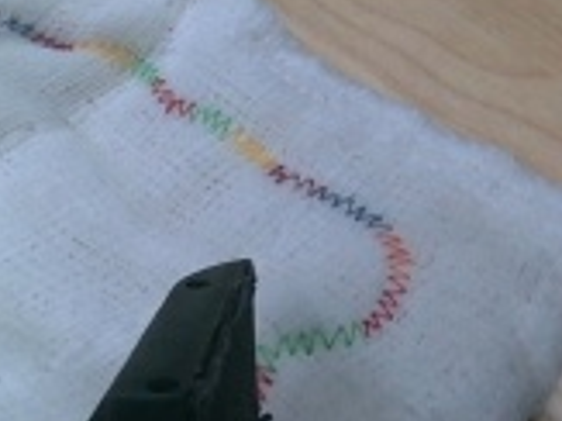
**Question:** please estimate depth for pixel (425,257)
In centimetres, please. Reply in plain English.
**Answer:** It's 11.4 centimetres away.

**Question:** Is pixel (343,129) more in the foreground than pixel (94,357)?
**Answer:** no

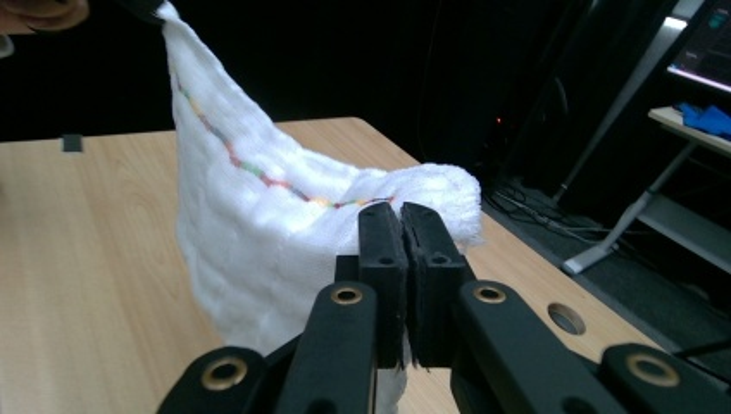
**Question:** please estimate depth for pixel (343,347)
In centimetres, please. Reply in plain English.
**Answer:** It's 5.6 centimetres away.

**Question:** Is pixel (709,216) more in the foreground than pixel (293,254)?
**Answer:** no

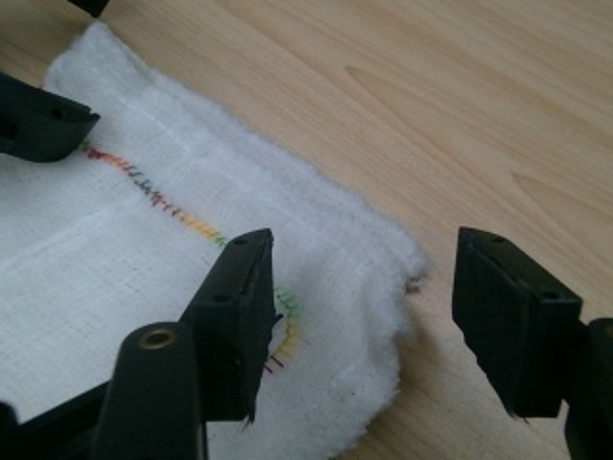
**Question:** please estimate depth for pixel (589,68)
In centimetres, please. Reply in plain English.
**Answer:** It's 16.7 centimetres away.

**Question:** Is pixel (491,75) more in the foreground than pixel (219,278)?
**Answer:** no

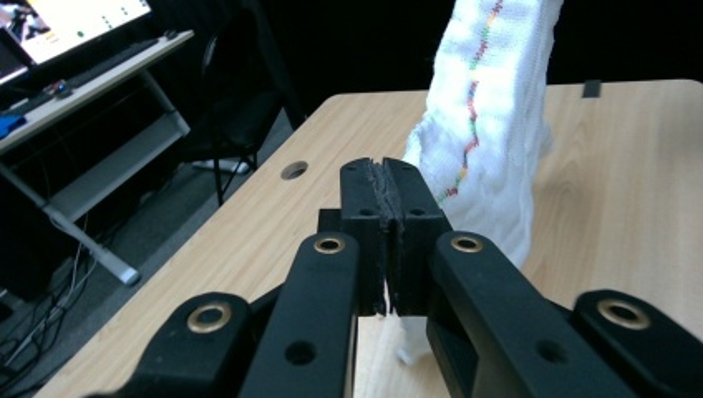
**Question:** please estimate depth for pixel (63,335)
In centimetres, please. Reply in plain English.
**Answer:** It's 150.6 centimetres away.

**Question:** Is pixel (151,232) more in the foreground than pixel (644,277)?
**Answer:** no

